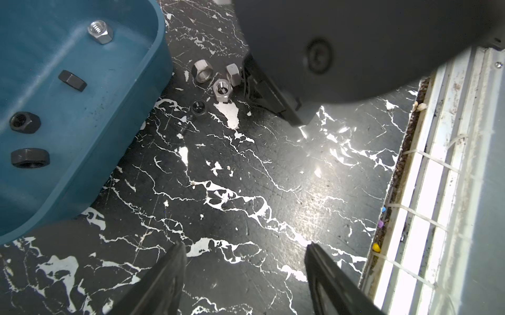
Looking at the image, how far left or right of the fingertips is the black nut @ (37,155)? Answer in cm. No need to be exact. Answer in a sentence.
I need to move sideways to line up with the black nut @ (37,155), and the move is 22 cm to the left.
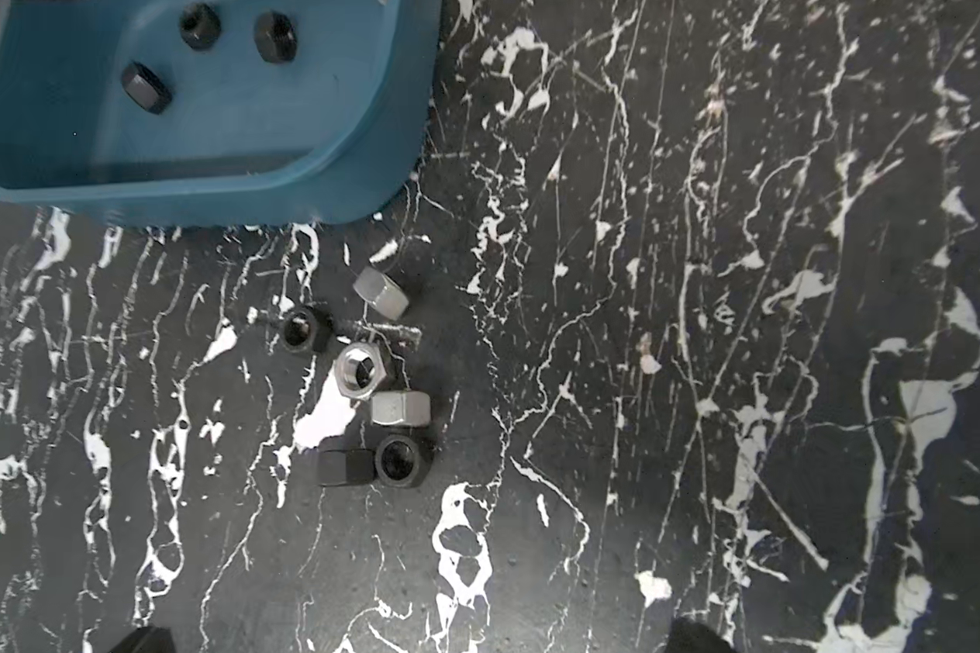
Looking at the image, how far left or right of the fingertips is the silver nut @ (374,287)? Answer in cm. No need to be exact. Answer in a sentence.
I need to move sideways to line up with the silver nut @ (374,287), and the move is 2 cm to the left.
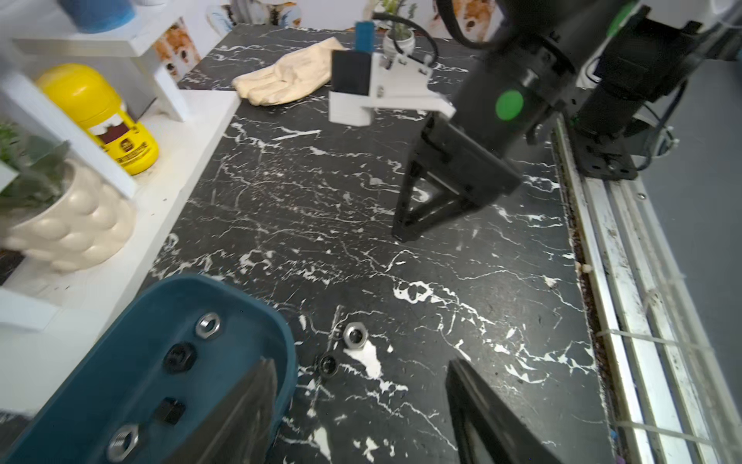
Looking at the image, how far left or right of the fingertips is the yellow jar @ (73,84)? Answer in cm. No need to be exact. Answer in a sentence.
I need to move sideways to line up with the yellow jar @ (73,84), and the move is 33 cm to the left.
